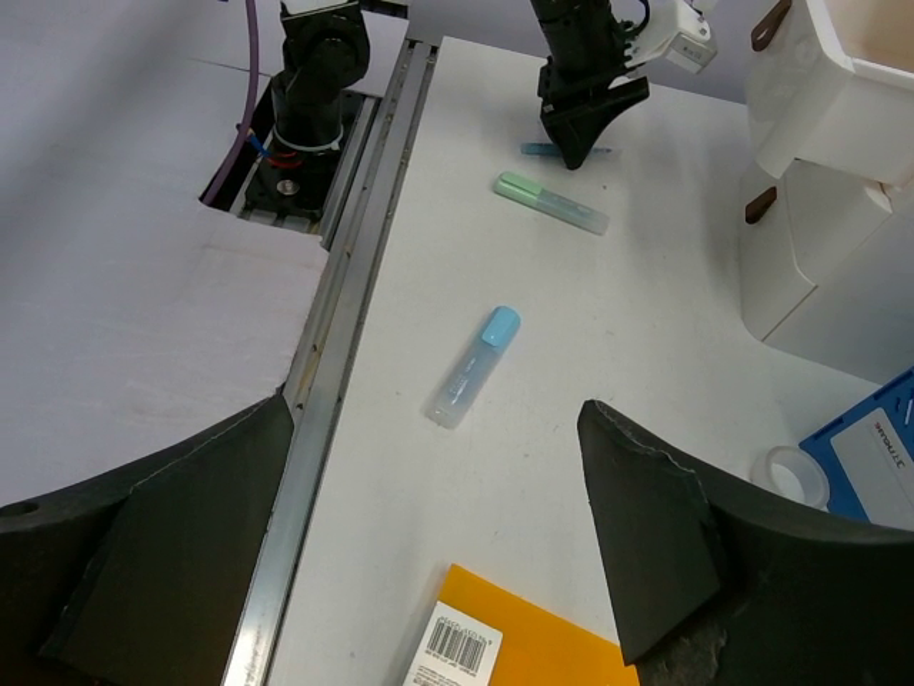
If the wrist camera were remounted upside down, on which side of the gripper would the orange folder show up in its photos, left or right?
left
In the camera image, does the orange folder fail to be on the gripper's left?
yes
